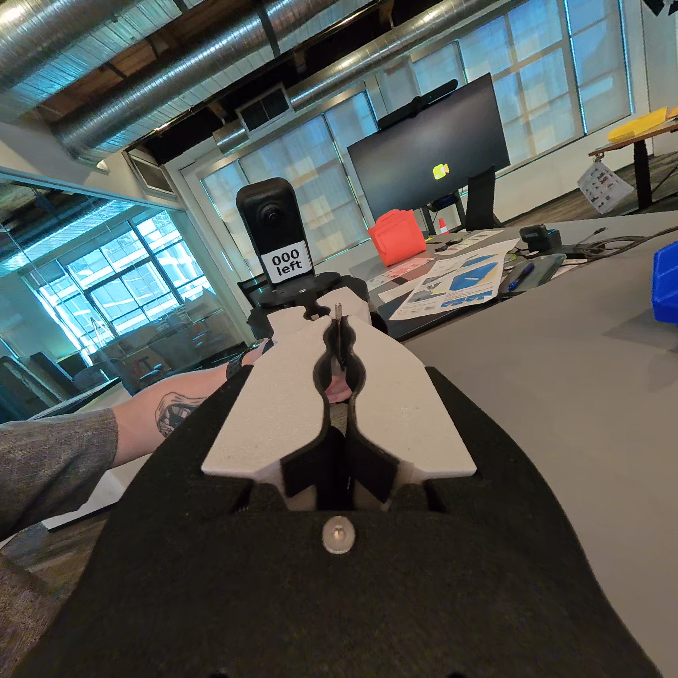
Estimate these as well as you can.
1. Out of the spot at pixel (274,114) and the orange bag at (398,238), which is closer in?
The orange bag at (398,238).
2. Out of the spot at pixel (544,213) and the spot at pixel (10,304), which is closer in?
The spot at pixel (10,304).
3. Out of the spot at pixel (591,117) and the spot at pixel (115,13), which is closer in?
The spot at pixel (115,13).
